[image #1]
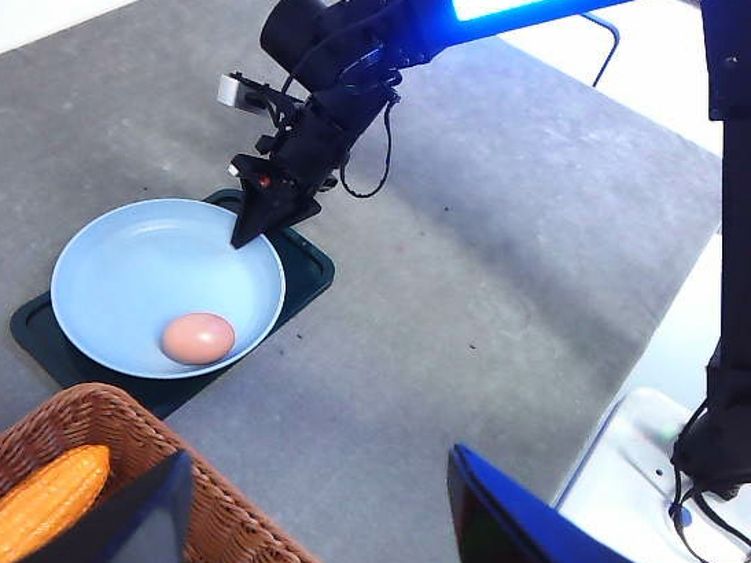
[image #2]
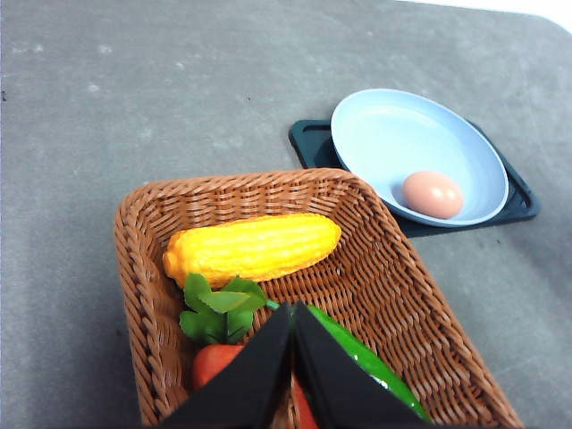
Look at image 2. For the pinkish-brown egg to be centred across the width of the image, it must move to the left.
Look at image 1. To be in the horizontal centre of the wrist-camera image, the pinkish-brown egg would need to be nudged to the right.
